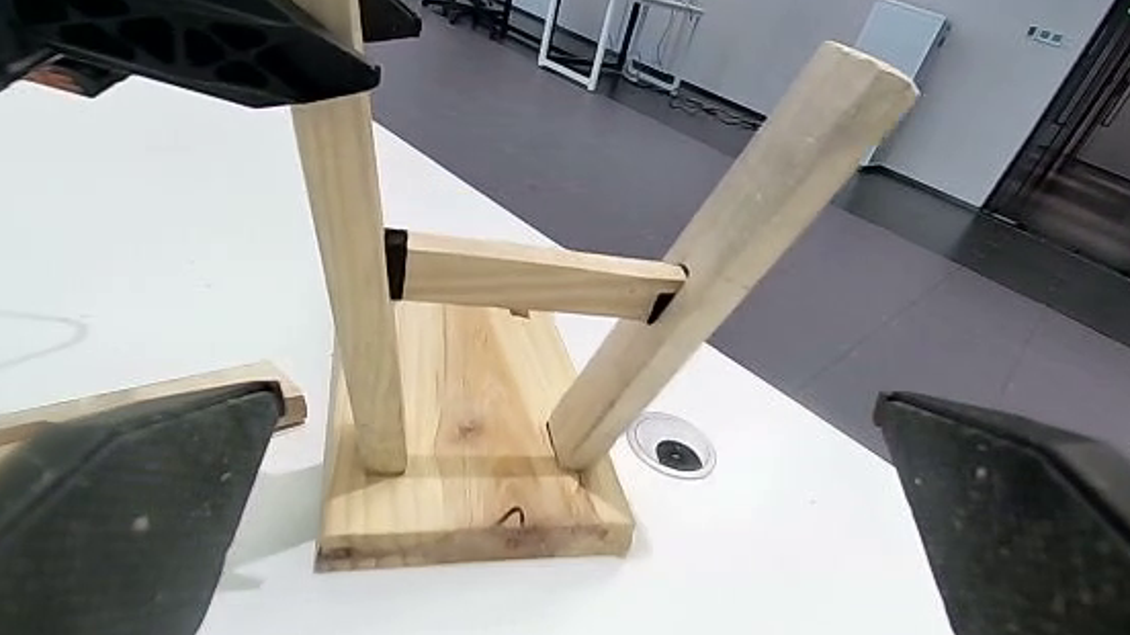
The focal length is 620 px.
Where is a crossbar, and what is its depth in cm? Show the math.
Pixel: (527, 279)
Opposite edges: (387, 263), (667, 295)
Size in the image = sqrt((667 - 387)**2 + (295 - 263)**2) = 282 px
Real size ~ 10.7 cm
Distance = focal length * real size / size in the image = 620 * 10.7 / 282 = 23.5 cm
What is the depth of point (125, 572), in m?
0.062
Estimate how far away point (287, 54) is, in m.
0.150
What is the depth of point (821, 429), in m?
0.450
